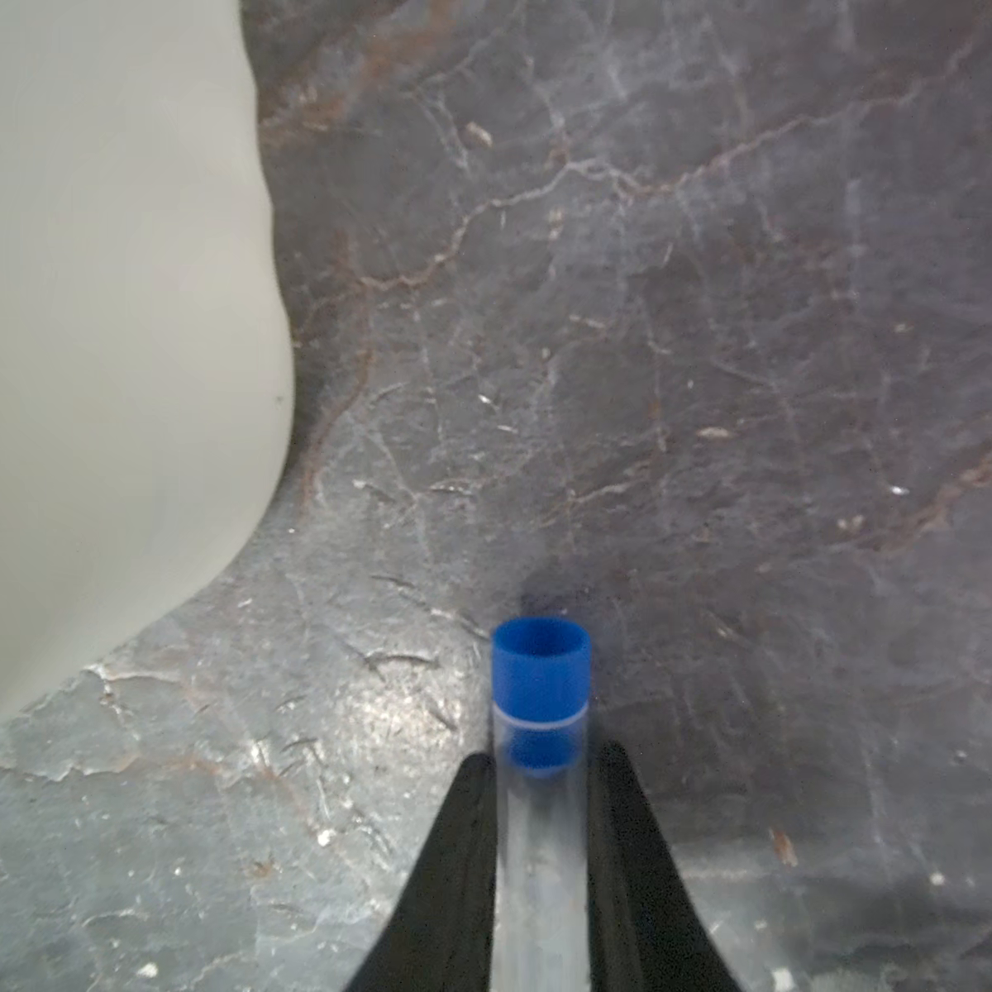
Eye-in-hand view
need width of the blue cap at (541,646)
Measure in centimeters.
1.6 cm
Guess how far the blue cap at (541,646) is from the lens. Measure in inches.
3.7 in
